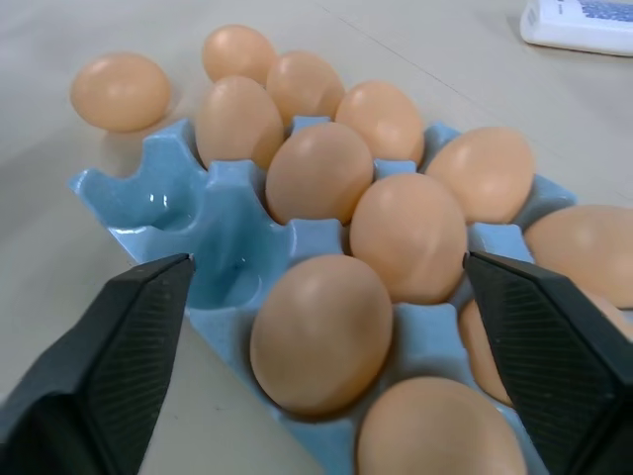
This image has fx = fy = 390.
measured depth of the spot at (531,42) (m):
0.333
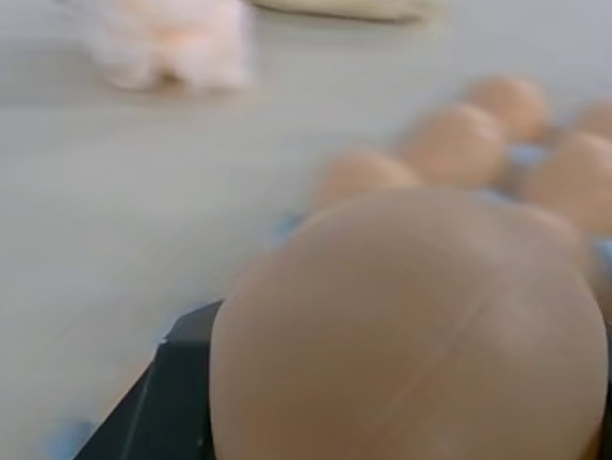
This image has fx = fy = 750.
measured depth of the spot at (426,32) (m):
0.469
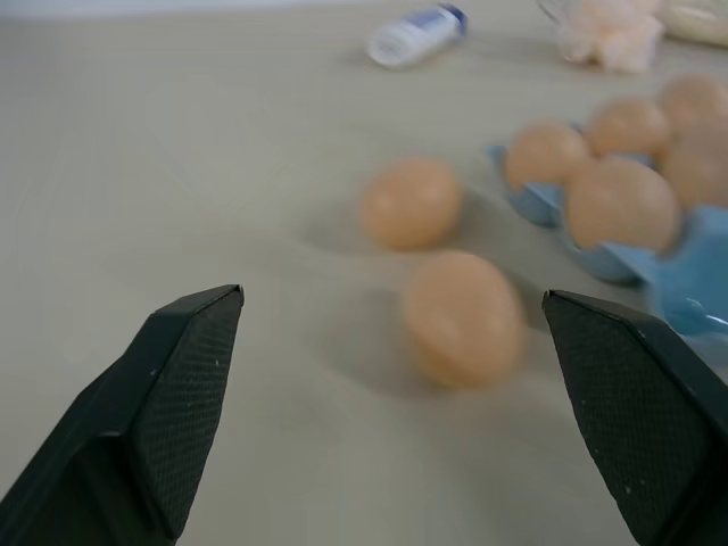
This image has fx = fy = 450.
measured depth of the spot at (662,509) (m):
0.063
